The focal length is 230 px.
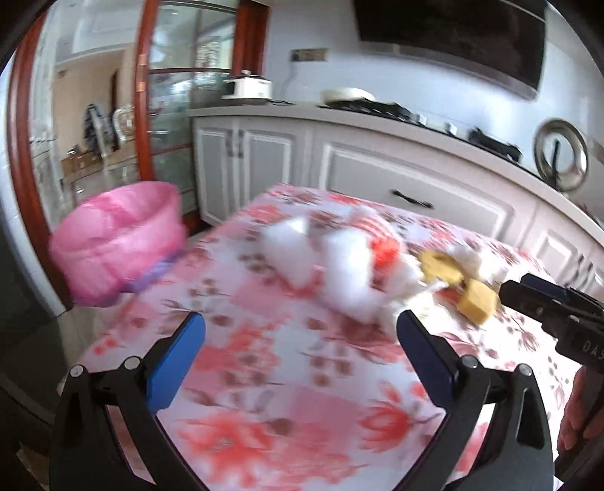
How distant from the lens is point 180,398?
15.1cm

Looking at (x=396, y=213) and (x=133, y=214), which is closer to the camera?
(x=133, y=214)

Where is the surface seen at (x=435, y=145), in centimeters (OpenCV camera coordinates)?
(34.5, -26.5, 48.5)

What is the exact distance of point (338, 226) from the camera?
41.8cm

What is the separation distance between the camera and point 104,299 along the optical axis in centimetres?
22.2

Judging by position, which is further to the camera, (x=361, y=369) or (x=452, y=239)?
(x=452, y=239)

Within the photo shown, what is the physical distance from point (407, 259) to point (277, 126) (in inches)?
28.00

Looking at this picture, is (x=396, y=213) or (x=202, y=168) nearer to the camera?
(x=396, y=213)

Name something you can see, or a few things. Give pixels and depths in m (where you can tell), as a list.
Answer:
- cooker [251, 88]: 1.024 m
- pink bag [117, 242]: 0.206 m
- red-framed glass door [147, 94]
- floral tablecloth [264, 378]: 0.183 m

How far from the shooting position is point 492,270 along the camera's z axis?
10.42 inches

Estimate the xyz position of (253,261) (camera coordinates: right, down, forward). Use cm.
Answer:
(-6.6, 1.8, 31.8)

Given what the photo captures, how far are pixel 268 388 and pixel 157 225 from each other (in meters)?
0.23

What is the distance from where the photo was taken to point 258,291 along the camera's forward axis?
0.27 metres

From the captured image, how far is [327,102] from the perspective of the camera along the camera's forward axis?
0.89 meters

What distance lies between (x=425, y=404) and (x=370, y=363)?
72 millimetres

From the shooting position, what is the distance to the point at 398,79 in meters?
0.88

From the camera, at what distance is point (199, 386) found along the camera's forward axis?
166mm

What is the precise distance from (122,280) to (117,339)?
7.9 cm
